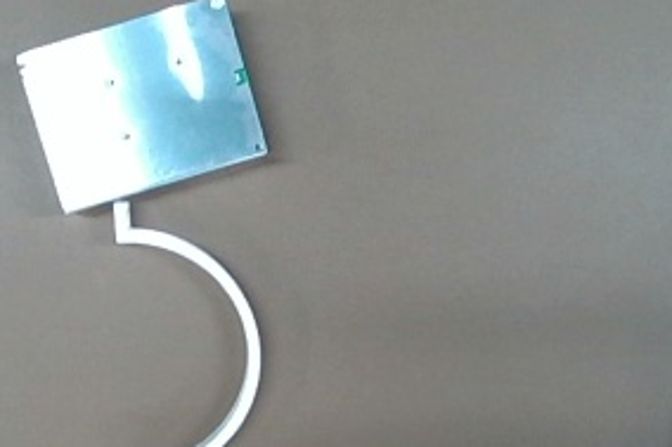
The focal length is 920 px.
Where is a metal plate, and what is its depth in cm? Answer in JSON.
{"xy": [140, 100], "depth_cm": 55.2}
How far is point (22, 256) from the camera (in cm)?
60.3
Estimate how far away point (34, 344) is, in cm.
61.1
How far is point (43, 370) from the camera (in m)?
0.614
